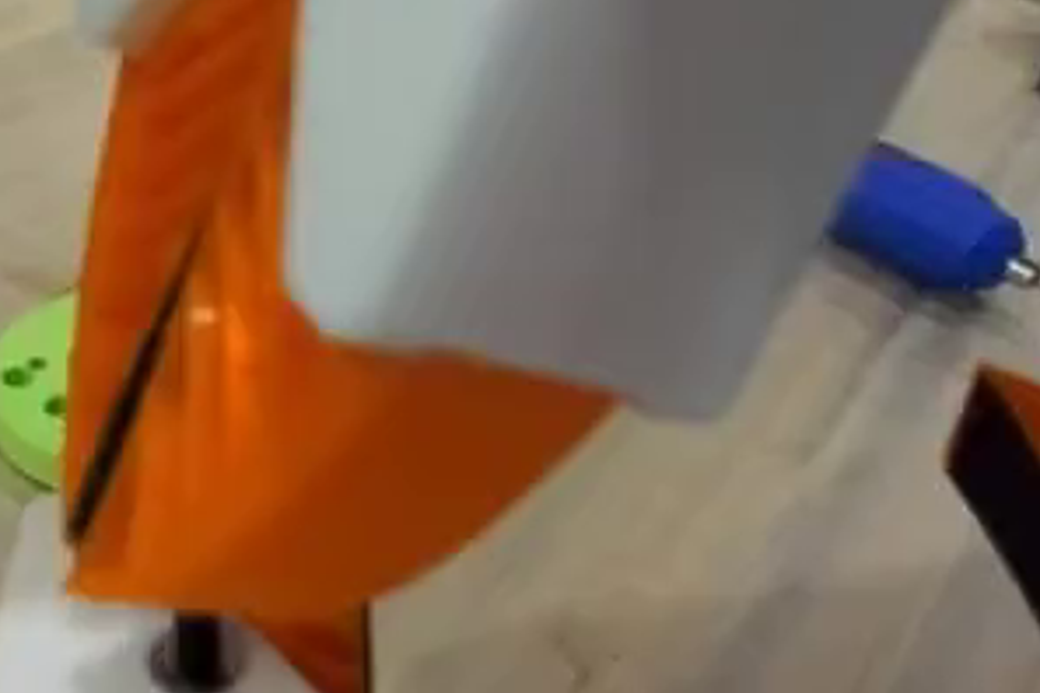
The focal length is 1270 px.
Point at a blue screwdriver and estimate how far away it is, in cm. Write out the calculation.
Pixel: (922, 222)
Opposite edges: (927, 289), (979, 185)
Size in the image = √((979 - 927)² + (289 - 185)²) = 116 px
Physical size ≈ 4.6 cm
Distance from the camera = focal length × physical size / size in the image = 1270 × 4.6 / 116 = 50.4 cm
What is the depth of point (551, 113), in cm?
8.8
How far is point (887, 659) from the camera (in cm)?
37.8
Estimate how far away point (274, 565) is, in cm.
12.0
